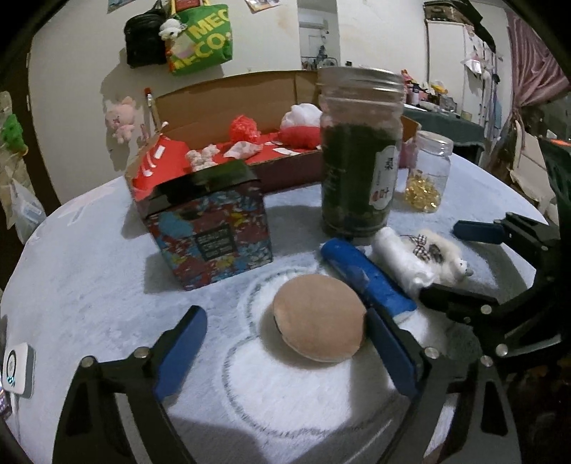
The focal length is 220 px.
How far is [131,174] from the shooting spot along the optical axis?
0.535 feet

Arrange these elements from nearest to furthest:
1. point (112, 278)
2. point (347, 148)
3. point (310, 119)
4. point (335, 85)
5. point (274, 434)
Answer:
point (274, 434) → point (335, 85) → point (347, 148) → point (112, 278) → point (310, 119)

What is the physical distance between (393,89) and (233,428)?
0.196m

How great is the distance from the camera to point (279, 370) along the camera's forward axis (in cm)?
9.9

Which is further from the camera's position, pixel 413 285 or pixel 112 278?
pixel 112 278

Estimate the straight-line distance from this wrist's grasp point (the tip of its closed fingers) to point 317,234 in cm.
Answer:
6.7

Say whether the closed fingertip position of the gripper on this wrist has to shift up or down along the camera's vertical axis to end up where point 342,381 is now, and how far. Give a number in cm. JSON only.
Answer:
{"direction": "down", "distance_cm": 3.2}

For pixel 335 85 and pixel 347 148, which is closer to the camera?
pixel 335 85

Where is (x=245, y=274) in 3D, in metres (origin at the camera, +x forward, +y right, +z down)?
(0.149, -0.028, 0.018)

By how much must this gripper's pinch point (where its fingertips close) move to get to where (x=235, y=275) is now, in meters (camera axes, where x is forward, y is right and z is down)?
(0.018, -0.035, -0.015)

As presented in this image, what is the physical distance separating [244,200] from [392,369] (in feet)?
0.367

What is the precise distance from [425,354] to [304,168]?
0.195 metres

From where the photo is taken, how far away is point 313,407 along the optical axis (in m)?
0.083

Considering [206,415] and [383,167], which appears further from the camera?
[383,167]

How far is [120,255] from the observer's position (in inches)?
6.64

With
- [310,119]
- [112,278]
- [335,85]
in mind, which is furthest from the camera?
[310,119]

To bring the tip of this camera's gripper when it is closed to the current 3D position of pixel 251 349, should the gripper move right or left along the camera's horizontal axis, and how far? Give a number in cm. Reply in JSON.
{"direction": "left", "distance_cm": 1.9}

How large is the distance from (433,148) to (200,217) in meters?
0.198

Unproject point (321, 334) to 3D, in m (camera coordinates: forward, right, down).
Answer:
(0.099, 0.017, 0.042)

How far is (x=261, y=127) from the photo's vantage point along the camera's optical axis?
402 mm

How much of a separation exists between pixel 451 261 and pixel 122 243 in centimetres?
29.5

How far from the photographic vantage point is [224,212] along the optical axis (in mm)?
117

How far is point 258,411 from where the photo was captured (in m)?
0.083

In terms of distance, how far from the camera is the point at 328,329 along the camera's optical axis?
101mm

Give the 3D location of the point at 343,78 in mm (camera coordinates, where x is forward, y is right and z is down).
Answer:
(90, 31, -92)

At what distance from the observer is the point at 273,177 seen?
20.9 centimetres

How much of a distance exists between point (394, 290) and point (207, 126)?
41.9cm
